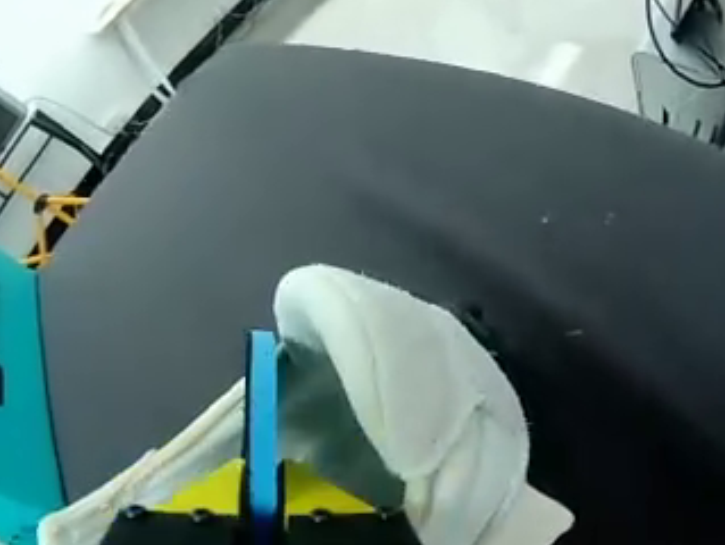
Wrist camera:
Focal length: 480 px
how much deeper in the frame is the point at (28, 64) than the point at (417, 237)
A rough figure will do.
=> approximately 183 centimetres
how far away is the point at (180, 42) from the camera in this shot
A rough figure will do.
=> approximately 269 centimetres
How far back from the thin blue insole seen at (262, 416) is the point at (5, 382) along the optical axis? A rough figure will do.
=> approximately 21 centimetres
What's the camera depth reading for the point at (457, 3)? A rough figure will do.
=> approximately 170 centimetres
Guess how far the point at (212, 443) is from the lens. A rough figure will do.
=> approximately 13 centimetres
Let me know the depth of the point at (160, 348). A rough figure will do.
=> approximately 30 centimetres
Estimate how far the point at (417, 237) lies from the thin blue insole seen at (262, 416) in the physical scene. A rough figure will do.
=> approximately 15 centimetres
